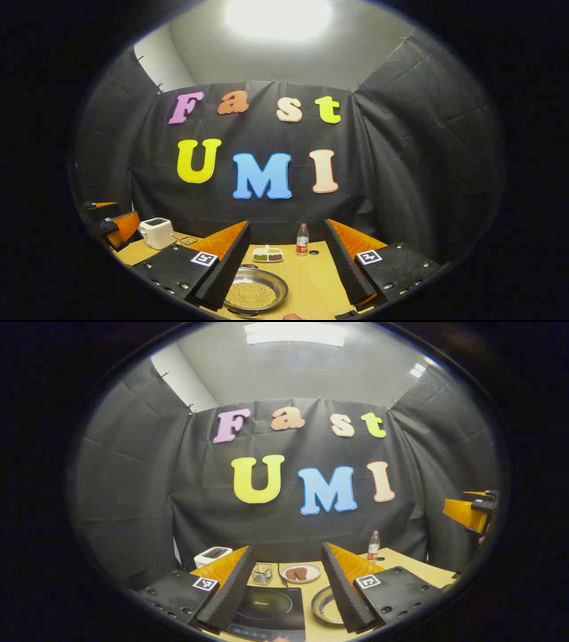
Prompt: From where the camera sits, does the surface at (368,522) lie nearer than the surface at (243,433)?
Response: Yes

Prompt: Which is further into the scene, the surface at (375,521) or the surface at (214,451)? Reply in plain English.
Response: The more distant is the surface at (214,451).

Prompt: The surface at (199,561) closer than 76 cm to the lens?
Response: Yes

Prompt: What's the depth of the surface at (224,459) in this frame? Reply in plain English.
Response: I'd estimate 97.3 cm.

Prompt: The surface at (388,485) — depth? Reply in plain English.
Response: About 87.5 cm from the camera.

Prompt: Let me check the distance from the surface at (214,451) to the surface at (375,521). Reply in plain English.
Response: ~135.0 cm

